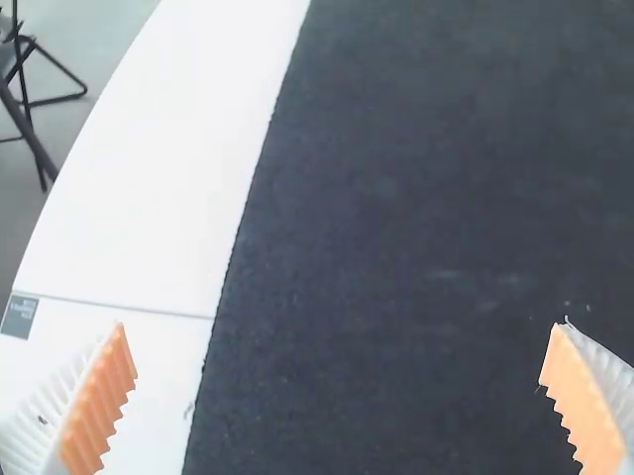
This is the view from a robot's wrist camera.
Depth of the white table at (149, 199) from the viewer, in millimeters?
Its depth is about 544 millimeters.
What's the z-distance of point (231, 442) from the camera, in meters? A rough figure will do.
Its depth is about 0.38 meters.
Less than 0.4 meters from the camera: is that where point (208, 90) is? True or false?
False.
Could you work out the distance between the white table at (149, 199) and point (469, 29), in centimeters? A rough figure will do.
Straight line: 44 centimeters.
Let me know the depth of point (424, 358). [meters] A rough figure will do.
It's roughly 0.41 meters from the lens.
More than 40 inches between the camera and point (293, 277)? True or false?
False.
